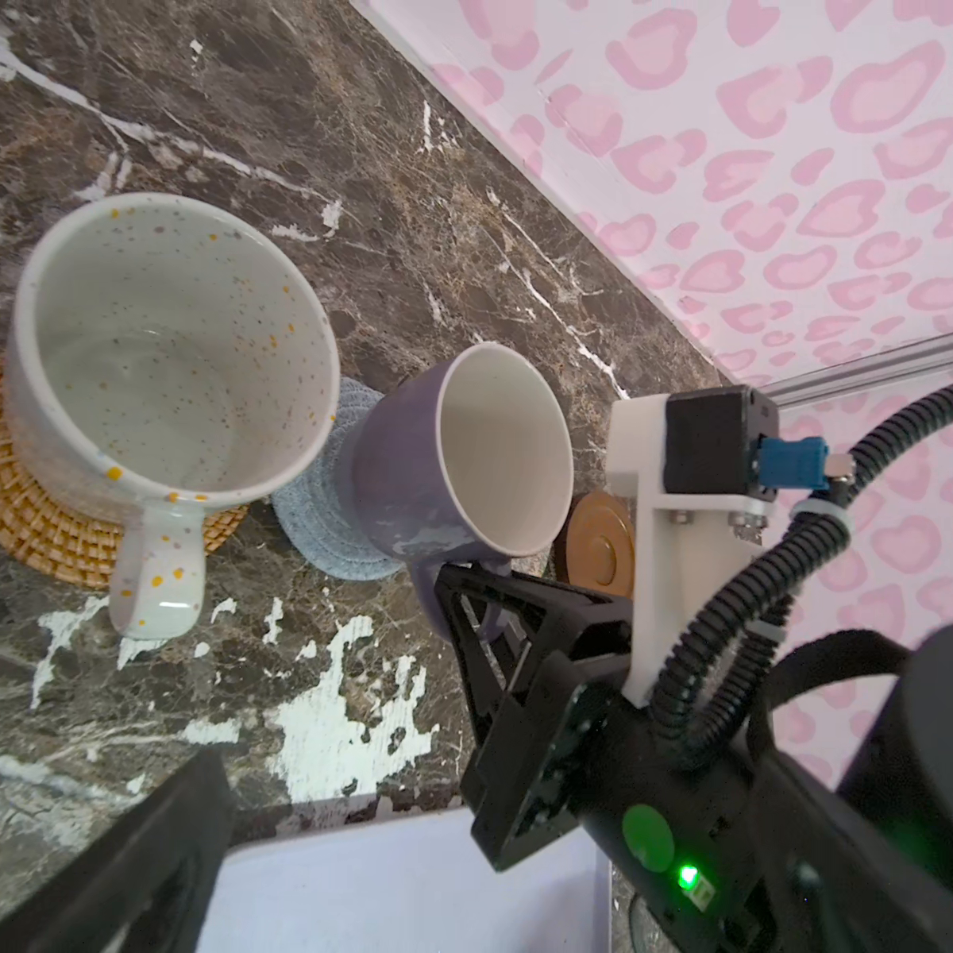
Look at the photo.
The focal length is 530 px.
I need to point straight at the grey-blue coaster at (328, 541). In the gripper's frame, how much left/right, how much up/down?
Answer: left: 0.081 m, then down: 0.068 m
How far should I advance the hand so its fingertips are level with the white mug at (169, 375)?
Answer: 0.168 m
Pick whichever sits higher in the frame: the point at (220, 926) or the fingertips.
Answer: the fingertips
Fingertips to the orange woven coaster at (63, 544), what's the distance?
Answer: 0.200 m
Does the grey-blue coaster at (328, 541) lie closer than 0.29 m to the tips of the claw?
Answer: yes
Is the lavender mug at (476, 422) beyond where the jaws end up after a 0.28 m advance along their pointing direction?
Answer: no
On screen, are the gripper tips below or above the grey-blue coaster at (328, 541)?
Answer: below
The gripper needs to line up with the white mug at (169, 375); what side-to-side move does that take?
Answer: left: 0.136 m
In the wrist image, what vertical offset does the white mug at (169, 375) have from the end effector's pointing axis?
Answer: up: 0.020 m
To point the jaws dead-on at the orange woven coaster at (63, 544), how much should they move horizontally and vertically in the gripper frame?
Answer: left: 0.161 m, then down: 0.027 m
